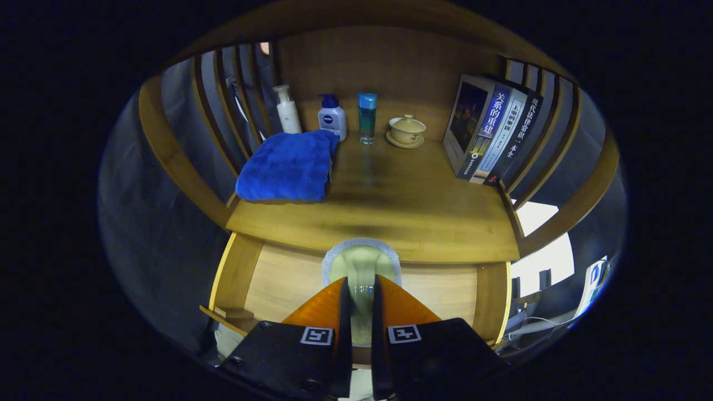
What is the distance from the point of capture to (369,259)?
0.492 feet

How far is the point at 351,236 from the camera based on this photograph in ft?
0.877

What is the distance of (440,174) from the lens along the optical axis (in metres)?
0.357

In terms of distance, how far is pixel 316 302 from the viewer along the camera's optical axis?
0.315ft

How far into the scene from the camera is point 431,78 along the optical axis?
0.946 ft

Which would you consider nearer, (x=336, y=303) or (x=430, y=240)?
(x=336, y=303)

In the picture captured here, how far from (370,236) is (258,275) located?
11.09 inches

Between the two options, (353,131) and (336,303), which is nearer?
(336,303)

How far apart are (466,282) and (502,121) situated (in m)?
0.378

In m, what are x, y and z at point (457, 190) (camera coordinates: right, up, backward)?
(0.189, 0.039, -0.326)

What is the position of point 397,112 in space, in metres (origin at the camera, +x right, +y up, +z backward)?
(0.088, 0.273, -0.392)

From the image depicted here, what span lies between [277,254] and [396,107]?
48.9 centimetres

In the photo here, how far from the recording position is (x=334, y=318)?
0.257 ft

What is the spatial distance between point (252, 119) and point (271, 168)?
0.154 m

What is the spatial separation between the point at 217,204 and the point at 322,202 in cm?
19.7

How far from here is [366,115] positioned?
0.342 m

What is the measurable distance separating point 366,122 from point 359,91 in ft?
0.341

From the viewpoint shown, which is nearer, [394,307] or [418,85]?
[394,307]

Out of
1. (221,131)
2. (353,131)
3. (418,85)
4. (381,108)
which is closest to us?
(221,131)

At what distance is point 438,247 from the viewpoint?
254 mm

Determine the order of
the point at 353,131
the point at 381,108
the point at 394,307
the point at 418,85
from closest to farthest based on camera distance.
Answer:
1. the point at 394,307
2. the point at 418,85
3. the point at 381,108
4. the point at 353,131

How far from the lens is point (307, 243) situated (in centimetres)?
26.0

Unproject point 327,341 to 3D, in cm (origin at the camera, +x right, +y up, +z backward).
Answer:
(-1.4, -6.3, -5.4)
